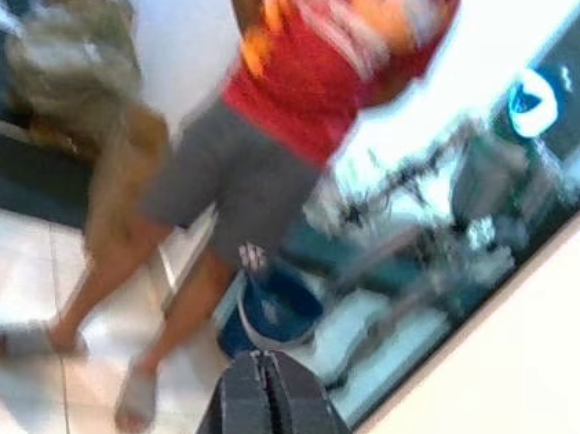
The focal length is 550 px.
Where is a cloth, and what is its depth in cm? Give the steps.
Position in the image: (342, 32)
Edges: (265, 3), (397, 77)
Span in the image = sqrt((397 - 265)**2 + (77 - 3)**2) = 151 px
Physical span ~ 32.4 cm
Depth = focal length * physical span / span in the image = 550 * 32.4 / 151 = 118.0 cm
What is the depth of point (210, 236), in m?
1.305
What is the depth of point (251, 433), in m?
0.082
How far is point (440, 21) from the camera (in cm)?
110.6
